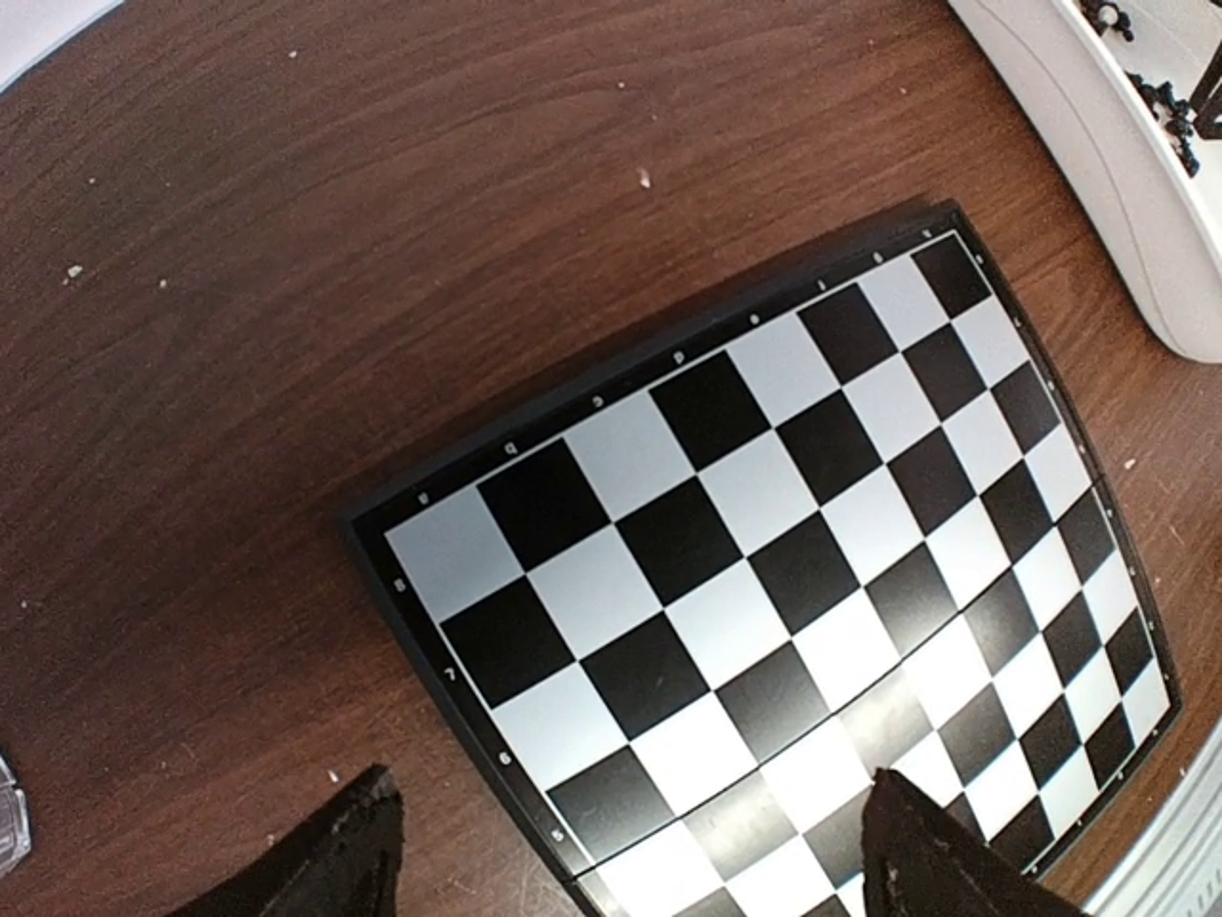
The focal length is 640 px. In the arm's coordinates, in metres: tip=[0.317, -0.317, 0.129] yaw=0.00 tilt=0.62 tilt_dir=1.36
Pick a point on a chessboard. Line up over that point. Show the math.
Chessboard: pixel (804, 549)
Going straight down, the gripper lands at: (584, 706)
Offset right in the image ≈ 0.073 m
Offset up in the image ≈ 0.050 m
Image right, in the arm's axes = (cos(yaw), sin(yaw)) = (cos(0.00), sin(0.00)) = (1.000, 0.000)
Image up, in the arm's axes = (-sin(yaw), cos(yaw)) = (0.000, 1.000)
Move = offset right * image right + offset up * image up = 0.073 * (1.000, 0.000) + 0.050 * (0.000, 1.000) = (0.073, 0.050) m
New position = tip + move = (0.317, -0.317) + (0.073, 0.050) = (0.390, -0.267) m
Distance to move = sqrt(0.073^2 + 0.050^2) = 0.088 m
Lined up before the move (within 0.02 m)? 0.088 >= 0.02, so no
